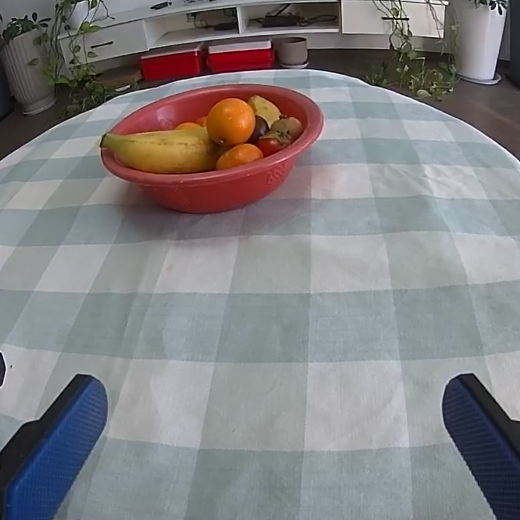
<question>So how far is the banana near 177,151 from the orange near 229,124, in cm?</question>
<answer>4 centimeters.</answer>
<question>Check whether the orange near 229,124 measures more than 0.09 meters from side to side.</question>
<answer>No.</answer>
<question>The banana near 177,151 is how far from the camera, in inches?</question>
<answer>12 inches.</answer>
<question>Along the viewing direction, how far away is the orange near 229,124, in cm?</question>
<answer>30 centimeters.</answer>
